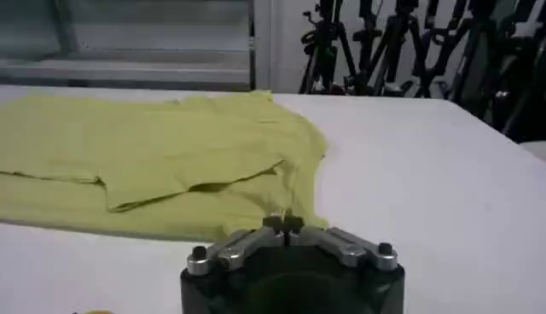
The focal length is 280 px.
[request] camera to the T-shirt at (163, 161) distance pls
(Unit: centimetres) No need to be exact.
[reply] 31 centimetres
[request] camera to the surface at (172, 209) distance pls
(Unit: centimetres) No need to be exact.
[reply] 24 centimetres
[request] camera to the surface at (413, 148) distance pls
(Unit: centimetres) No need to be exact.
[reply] 35 centimetres
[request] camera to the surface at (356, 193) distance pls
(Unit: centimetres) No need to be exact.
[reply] 27 centimetres
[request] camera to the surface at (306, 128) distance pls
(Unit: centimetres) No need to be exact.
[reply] 39 centimetres
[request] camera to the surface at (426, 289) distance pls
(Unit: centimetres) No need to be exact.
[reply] 18 centimetres
